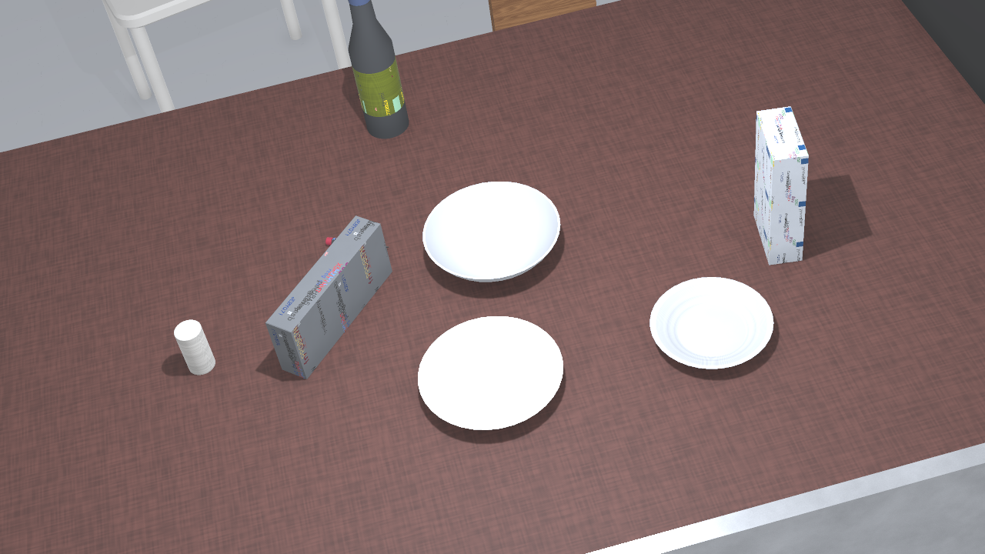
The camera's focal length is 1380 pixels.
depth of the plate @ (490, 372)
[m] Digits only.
1.6
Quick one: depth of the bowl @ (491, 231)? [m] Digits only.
1.8
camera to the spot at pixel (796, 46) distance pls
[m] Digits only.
2.0
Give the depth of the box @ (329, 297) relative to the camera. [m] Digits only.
1.6
